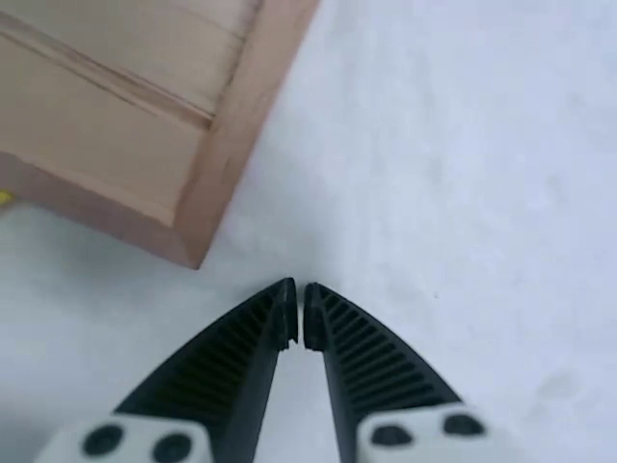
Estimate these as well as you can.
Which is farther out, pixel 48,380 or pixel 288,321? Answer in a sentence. The farther one is pixel 48,380.
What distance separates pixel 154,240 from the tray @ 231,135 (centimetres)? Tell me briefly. Estimated: 3.7 cm.
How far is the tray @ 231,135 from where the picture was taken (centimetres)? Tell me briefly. Looks like 10.4 cm.
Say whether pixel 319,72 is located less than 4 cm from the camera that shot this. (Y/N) N
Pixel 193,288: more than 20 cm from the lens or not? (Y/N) N
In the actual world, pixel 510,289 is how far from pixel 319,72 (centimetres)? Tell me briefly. Around 7.9 cm, point to point.
